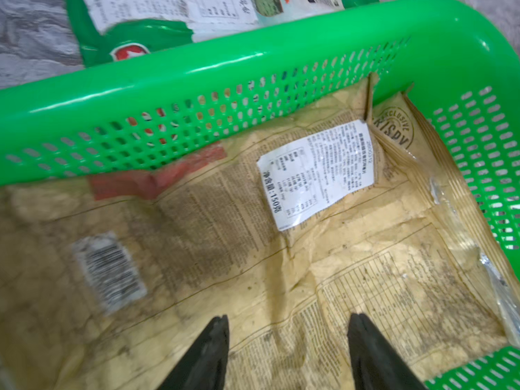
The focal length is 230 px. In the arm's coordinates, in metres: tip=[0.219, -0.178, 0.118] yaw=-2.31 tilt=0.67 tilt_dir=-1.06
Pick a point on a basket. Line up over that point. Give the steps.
Basket: pixel (214, 74)
Spot straight below the gripper: (265, 285)
Offset right in the picture ≈ -0.035 m
Offset up in the picture ≈ 0.106 m
Picture right, in the arm's axes = (cos(yaw), sin(yaw)) = (cos(-2.31), sin(-2.31)) = (-0.674, -0.739)
Picture up, in the arm's axes = (-sin(yaw), cos(yaw)) = (0.739, -0.674)
Move = offset right × picture right + offset up × picture up = -0.035 × (-0.674, -0.739) + 0.106 × (0.739, -0.674) = (0.102, -0.046) m
Goal = tip + move = (0.219, -0.178) + (0.102, -0.046) = (0.321, -0.224) m
Distance to move = √(0.102² + (-0.046)²) = 0.112 m
Lined up to begin with (within 0.02 m)? 0.112 ≥ 0.02, so no
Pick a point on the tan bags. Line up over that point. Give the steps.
Tan bags: pixel (322, 266)
Spot straight below the gripper: (265, 285)
Offset right in the picture ≈ 0.040 m
Offset up in the picture ≈ 0.011 m
Picture right, in the arm's axes = (cos(yaw), sin(yaw)) = (cos(-2.31), sin(-2.31)) = (-0.674, -0.739)
Picture up, in the arm's axes = (-sin(yaw), cos(yaw)) = (0.739, -0.674)
Move = offset right × picture right + offset up × picture up = 0.040 × (-0.674, -0.739) + 0.011 × (0.739, -0.674) = (-0.019, -0.037) m
Goal = tip + move = (0.219, -0.178) + (-0.019, -0.037) = (0.200, -0.215) m
Distance to move = √((-0.019)² + (-0.037)²) = 0.042 m
Lined up to begin with (within 0.02 m)? 0.042 ≥ 0.02, so no
